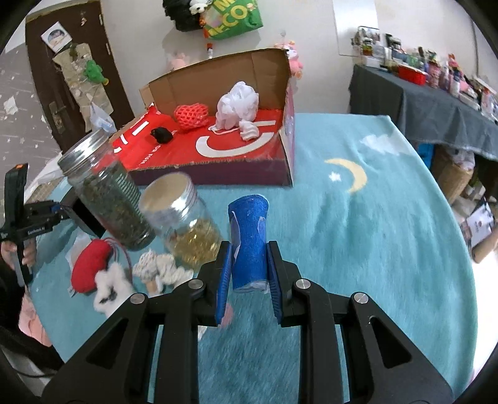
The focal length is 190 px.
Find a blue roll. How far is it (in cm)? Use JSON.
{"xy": [248, 212], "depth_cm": 13.1}
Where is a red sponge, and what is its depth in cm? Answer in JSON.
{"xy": [92, 260], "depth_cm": 15.2}
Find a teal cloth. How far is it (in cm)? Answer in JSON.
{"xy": [389, 240], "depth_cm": 13.4}
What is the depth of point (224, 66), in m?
0.337
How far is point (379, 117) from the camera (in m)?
0.302
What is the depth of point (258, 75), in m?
0.340
